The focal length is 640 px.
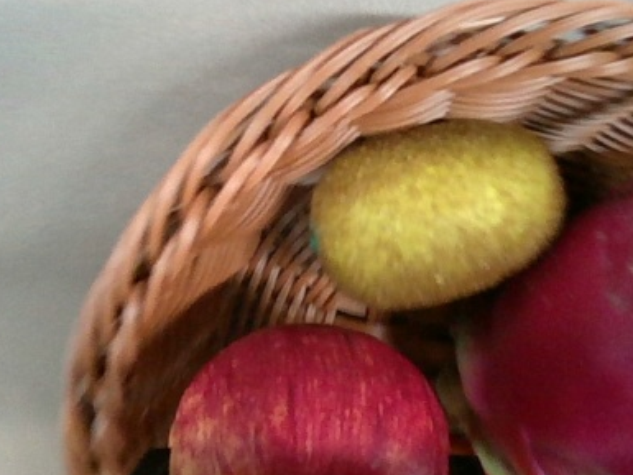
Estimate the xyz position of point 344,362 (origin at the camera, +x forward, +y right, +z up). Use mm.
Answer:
(145, 7, -29)

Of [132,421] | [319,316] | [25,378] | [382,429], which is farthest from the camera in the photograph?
[25,378]

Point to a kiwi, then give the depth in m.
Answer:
[438, 212], 0.149 m

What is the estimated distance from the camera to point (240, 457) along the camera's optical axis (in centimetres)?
13.0

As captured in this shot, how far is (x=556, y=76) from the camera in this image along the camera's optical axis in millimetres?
144

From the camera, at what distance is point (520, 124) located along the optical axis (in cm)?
17.5

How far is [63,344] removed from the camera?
22.7 centimetres

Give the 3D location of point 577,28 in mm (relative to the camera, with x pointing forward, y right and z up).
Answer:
(141, 59, 47)

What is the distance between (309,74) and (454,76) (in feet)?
0.105

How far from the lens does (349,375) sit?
14.2 cm

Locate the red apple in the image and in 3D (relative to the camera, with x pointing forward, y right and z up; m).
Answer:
[306, 470], at (0.129, -0.002, -0.048)

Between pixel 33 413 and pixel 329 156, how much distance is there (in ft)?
0.520

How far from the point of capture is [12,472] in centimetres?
24.5

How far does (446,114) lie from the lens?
15.6 centimetres

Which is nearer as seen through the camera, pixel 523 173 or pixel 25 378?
pixel 523 173

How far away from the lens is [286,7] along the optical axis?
0.631 feet

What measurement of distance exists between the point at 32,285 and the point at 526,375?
162 millimetres

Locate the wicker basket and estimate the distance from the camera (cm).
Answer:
(313, 107), 14.2 cm

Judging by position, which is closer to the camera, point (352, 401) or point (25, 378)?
point (352, 401)

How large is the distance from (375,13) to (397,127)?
0.059 metres
